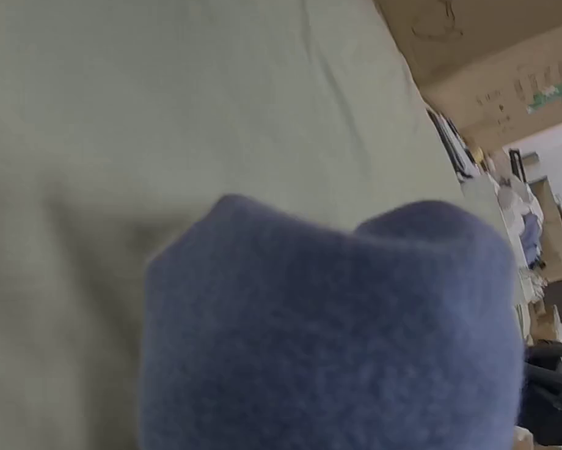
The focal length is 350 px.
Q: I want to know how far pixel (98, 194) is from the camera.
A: Approximately 0.143 m
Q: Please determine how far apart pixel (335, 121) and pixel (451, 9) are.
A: Approximately 0.601 m
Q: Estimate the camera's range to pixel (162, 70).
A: Approximately 0.192 m
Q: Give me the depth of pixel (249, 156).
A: Approximately 0.223 m
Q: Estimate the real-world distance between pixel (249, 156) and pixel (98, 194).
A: Approximately 0.104 m
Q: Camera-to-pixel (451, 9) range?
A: Approximately 0.635 m
